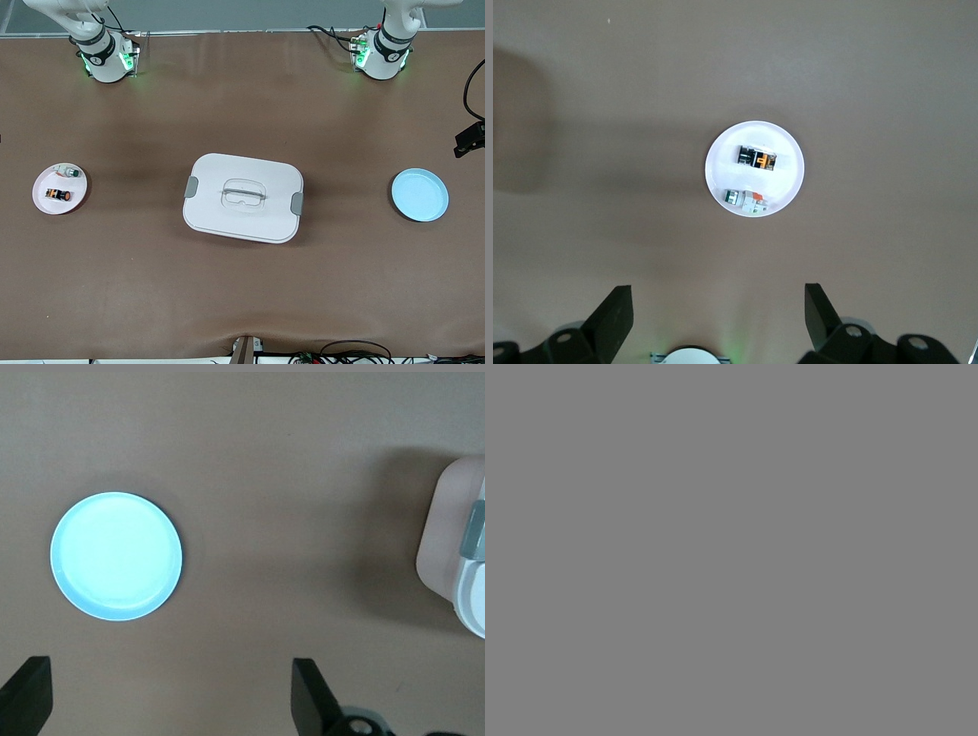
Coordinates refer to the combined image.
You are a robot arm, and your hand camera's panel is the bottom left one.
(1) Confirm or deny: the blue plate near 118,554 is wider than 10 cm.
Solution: yes
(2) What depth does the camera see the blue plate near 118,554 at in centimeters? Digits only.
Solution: 58.7
